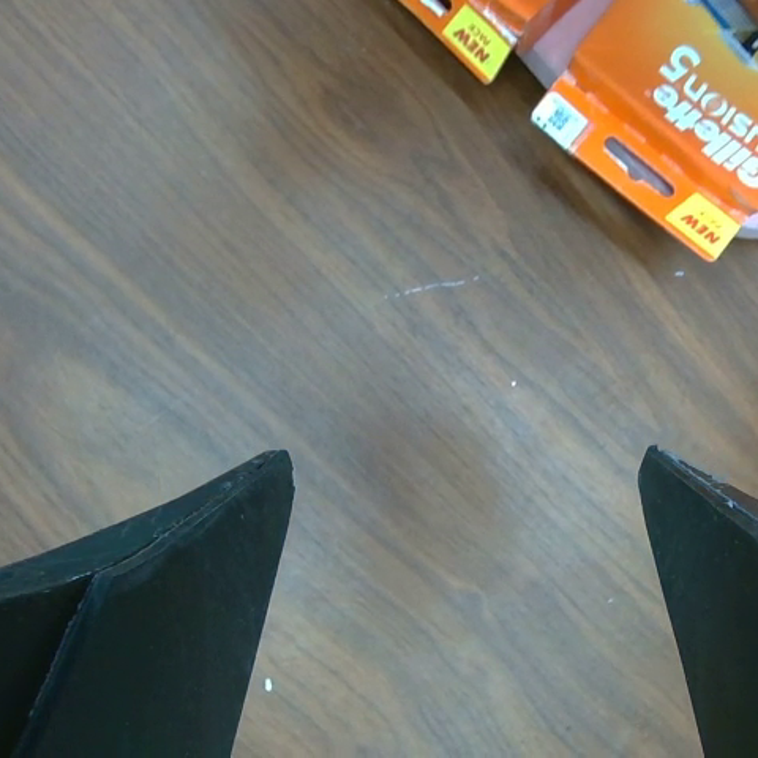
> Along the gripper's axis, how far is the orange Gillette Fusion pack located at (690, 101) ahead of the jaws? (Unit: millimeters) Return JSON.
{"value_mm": 169}
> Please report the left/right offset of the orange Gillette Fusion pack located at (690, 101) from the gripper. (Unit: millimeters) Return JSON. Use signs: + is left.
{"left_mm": -91}
